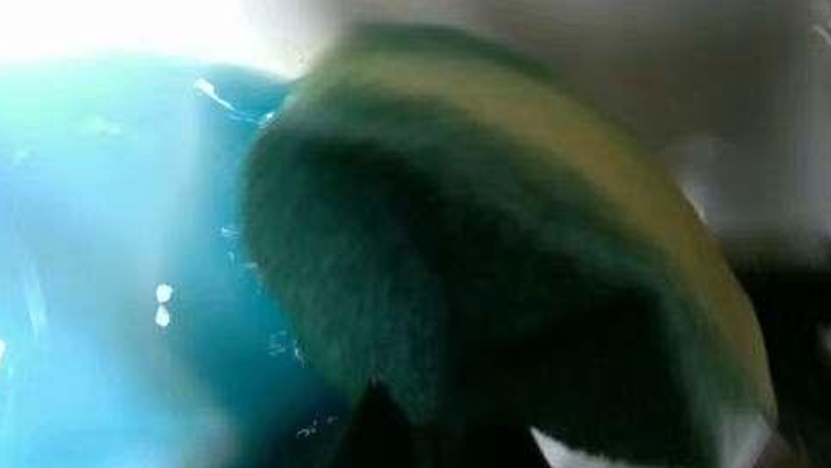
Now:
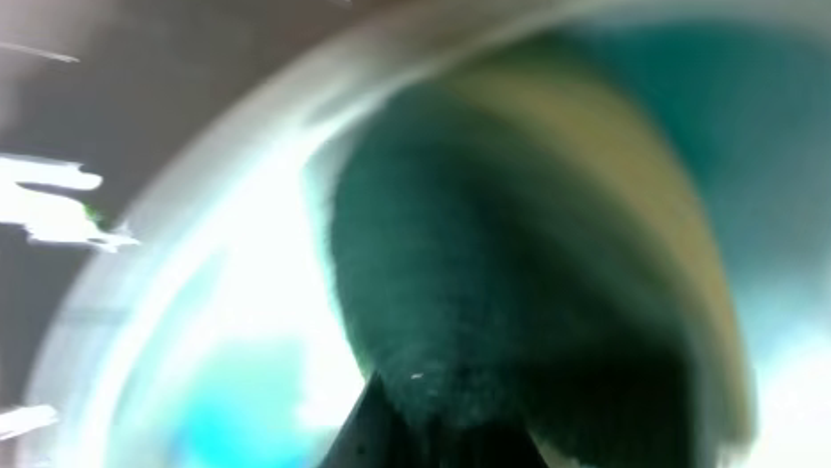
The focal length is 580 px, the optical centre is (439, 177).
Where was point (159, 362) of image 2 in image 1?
out of view
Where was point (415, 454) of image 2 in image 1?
on the gripper
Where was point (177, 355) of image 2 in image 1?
out of view
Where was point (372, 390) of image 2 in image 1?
on the gripper
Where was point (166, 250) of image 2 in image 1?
out of view
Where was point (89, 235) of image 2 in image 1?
out of view
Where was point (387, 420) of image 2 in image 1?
on the gripper
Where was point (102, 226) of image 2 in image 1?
out of view
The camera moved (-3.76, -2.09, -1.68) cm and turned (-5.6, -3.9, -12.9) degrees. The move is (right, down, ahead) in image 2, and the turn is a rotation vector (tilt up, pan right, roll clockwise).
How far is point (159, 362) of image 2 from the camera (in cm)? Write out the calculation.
In image 1: out of view, so can't triangulate
Depth by eye: about 9.7 cm
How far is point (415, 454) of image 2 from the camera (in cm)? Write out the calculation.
In image 1: it moves with the camera, so can't triangulate
Depth by eye: about 6.9 cm
